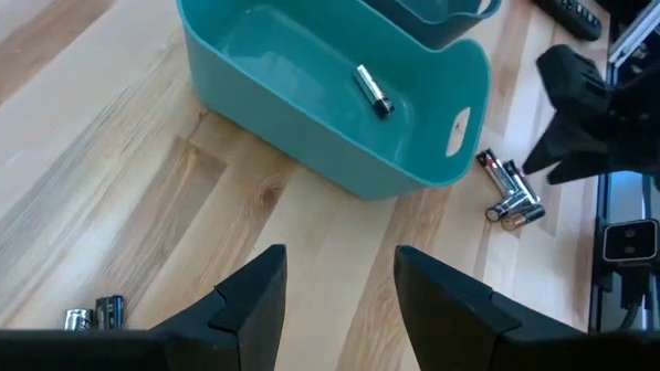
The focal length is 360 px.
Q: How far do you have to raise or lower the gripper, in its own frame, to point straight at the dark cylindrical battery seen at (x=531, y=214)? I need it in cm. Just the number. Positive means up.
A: -7.7
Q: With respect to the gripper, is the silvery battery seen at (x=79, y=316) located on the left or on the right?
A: left
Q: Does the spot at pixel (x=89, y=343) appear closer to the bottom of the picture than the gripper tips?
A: yes
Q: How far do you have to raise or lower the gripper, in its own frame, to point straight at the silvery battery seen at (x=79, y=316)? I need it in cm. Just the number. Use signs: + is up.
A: -7.1
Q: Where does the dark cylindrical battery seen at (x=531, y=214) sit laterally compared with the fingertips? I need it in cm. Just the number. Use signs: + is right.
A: 21.3
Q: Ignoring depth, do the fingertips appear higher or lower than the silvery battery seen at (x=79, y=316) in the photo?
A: higher
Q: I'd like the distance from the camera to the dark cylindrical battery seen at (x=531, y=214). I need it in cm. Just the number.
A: 35.9
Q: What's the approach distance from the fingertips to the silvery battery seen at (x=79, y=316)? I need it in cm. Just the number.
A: 6.8
